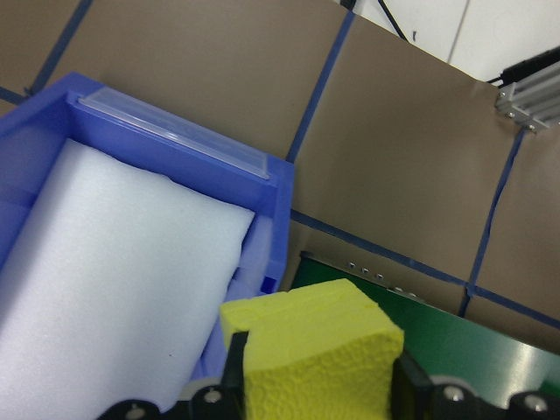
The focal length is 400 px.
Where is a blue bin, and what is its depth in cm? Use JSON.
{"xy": [80, 109], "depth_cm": 30.3}
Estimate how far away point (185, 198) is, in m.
0.35
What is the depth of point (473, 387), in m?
0.36
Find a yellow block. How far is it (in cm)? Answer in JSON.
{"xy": [324, 347], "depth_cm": 12.6}
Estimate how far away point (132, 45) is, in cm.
38.5
